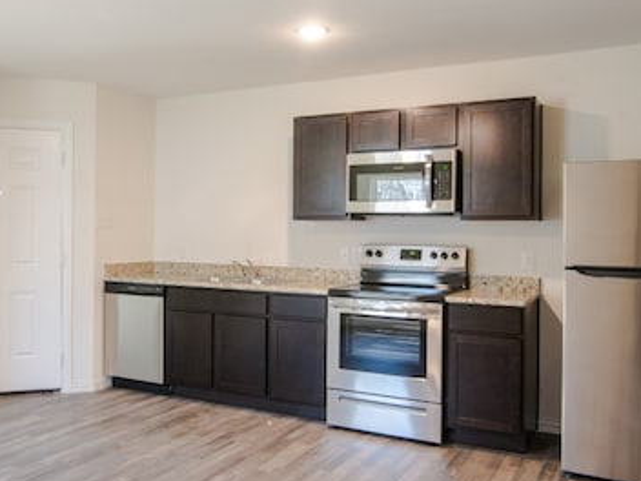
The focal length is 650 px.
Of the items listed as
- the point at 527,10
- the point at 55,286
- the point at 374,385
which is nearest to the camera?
the point at 527,10

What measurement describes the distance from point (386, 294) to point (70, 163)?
2635 millimetres

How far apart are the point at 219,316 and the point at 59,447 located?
141cm

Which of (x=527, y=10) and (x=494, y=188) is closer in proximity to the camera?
(x=527, y=10)

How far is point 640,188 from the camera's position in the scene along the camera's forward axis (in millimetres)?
3305

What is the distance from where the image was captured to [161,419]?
4258mm

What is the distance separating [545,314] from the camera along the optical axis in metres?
4.26

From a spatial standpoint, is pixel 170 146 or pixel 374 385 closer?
pixel 374 385

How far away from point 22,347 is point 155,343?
1.01 meters

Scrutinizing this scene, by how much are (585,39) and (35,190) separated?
3905 mm

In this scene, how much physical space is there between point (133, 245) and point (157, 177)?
656 millimetres

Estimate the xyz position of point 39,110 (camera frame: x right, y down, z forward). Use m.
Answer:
(-2.15, -0.99, 4.81)

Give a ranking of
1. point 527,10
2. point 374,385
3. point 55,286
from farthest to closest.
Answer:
point 55,286 → point 374,385 → point 527,10

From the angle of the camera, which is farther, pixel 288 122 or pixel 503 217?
pixel 288 122

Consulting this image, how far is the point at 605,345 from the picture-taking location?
133 inches

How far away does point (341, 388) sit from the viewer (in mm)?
4193

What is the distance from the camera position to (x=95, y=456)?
3.53 meters

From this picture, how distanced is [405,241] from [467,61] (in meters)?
1.28

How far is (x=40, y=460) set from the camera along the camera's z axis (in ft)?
11.3

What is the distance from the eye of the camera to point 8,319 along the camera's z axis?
15.6ft

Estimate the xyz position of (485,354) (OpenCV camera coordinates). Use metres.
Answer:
(0.94, 0.66, 3.83)

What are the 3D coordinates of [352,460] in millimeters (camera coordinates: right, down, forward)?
(170, 1218, 3637)

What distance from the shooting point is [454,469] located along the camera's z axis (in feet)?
11.6
